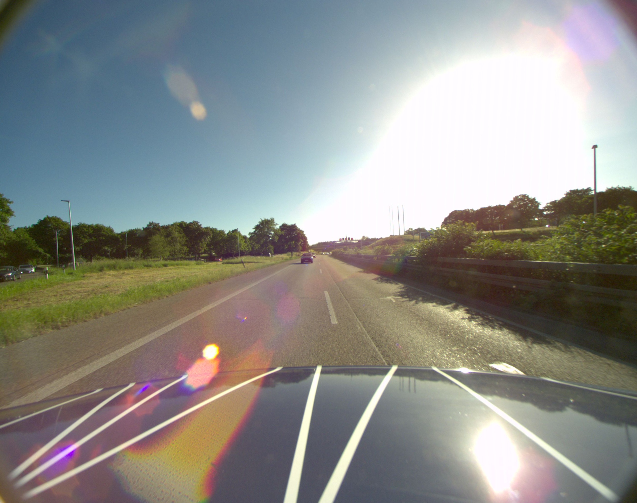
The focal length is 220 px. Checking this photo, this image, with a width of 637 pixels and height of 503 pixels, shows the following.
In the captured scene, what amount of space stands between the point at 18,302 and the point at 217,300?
7700mm

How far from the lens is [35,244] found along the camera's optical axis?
199 feet

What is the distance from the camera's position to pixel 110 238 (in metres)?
66.5

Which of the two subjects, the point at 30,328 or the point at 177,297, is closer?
the point at 30,328

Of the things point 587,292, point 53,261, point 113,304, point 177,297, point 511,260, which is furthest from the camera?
point 53,261

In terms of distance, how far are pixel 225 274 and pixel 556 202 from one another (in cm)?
9690

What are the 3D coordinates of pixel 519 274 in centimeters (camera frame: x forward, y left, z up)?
(637, -569, -58)

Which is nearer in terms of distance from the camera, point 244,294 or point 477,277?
point 477,277

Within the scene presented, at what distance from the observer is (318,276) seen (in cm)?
1547

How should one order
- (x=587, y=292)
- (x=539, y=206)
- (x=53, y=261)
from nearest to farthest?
1. (x=587, y=292)
2. (x=53, y=261)
3. (x=539, y=206)

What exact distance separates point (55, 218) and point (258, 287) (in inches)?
3885

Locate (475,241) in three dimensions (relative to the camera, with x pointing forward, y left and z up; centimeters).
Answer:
(1029, -716, 57)

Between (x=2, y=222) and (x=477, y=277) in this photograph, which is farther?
(x=2, y=222)

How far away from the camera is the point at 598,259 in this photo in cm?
470

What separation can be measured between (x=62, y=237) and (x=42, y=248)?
26.6 ft

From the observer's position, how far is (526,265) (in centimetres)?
642

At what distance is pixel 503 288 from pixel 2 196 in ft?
168

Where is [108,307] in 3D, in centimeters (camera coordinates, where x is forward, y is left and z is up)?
(671, 635, -161)

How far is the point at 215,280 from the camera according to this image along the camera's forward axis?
13.5 m

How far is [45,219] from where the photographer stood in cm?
6830

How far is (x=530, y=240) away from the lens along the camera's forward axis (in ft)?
183

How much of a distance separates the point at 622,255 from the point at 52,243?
10632 cm

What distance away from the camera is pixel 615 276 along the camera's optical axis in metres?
3.99
